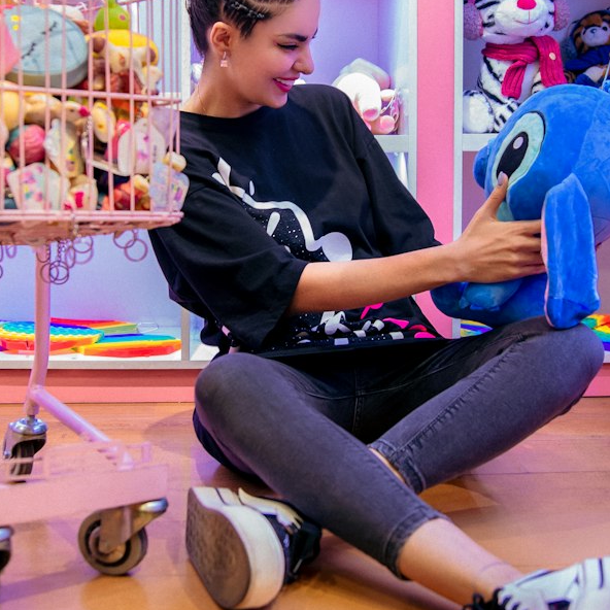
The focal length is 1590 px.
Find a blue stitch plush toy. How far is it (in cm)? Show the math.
Pixel: (570, 200)
Edges: (510, 322), (608, 85)
Span in pixels = √((608 - 510)² + (322 - 85)²) = 256 px
Real span ≈ 41.2 cm
Depth = focal length · real span / span in pixels = 1590 · 41.2 / 256 = 255.9 cm
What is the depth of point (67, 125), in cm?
223.5
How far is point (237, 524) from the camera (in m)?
2.198
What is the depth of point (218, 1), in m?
2.654
